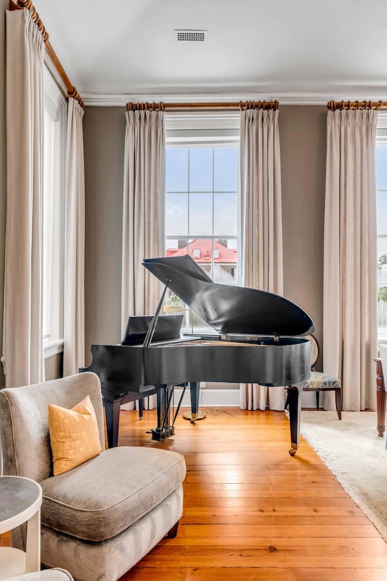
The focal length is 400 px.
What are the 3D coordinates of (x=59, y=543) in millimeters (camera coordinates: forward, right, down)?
(1615, -544, 1027)

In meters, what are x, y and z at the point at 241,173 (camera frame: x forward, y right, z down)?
(4.42, 0.53, -1.29)

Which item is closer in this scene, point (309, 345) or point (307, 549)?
point (307, 549)

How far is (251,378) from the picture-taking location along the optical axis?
2719 mm

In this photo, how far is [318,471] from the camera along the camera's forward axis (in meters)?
2.77

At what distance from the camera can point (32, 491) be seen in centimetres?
142

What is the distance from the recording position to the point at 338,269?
4.30 metres

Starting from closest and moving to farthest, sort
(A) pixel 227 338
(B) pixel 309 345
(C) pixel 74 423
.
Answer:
(C) pixel 74 423
(B) pixel 309 345
(A) pixel 227 338

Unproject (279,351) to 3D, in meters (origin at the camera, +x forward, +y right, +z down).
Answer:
(2.74, 0.59, 0.42)

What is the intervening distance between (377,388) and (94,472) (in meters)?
2.51

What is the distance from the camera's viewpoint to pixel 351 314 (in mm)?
4289

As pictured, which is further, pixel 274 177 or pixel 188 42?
pixel 274 177

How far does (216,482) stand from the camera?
2.59 metres

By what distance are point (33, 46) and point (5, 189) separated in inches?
41.8

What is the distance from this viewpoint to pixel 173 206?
4609mm

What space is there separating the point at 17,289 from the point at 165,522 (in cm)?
160

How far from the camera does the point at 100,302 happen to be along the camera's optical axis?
4434 mm

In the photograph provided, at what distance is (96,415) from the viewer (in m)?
2.13

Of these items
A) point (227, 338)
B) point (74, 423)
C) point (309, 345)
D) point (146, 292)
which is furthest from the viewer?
point (146, 292)

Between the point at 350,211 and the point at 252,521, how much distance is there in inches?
131

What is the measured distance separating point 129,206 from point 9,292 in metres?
2.14

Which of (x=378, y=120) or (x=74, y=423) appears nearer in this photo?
(x=74, y=423)

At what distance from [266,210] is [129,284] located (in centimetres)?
170
